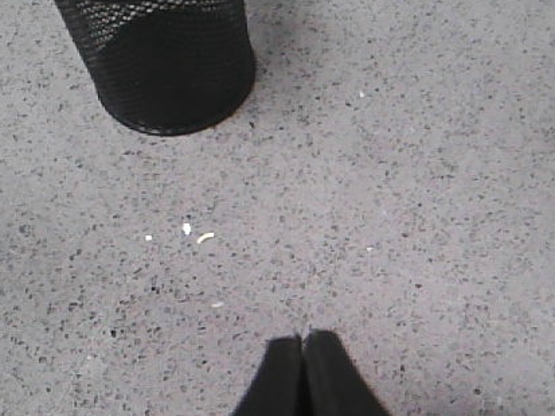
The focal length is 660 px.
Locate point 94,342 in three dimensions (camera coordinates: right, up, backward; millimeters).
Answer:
(-76, -56, -280)

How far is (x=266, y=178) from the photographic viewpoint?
1.028ft

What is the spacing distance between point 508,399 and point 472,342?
2.6cm

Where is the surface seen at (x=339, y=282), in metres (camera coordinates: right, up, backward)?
(0.027, -0.032, -0.287)

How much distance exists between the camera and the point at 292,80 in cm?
34.1

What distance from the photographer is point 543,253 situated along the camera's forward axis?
0.945ft

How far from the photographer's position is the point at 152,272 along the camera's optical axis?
0.963ft

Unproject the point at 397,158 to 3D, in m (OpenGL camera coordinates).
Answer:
(0.058, 0.024, -0.315)

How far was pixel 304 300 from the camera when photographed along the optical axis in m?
0.284

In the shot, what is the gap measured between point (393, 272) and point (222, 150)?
10.2 cm

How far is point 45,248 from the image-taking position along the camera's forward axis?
0.990ft

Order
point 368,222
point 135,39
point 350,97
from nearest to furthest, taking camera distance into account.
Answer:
point 135,39
point 368,222
point 350,97

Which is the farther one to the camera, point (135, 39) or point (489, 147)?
point (489, 147)

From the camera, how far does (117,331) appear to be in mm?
282

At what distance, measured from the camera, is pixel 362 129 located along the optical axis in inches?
12.77

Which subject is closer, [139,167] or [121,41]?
[121,41]

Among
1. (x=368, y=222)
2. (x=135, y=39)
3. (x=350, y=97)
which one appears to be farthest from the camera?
(x=350, y=97)

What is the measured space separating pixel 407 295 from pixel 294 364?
191mm

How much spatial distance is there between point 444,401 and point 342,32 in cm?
19.8

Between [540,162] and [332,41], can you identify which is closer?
[540,162]

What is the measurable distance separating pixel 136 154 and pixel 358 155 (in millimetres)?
108

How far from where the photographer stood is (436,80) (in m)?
0.337

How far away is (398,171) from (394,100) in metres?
0.043
